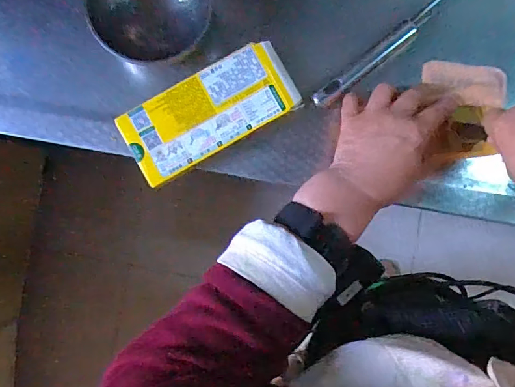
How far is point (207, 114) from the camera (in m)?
0.383
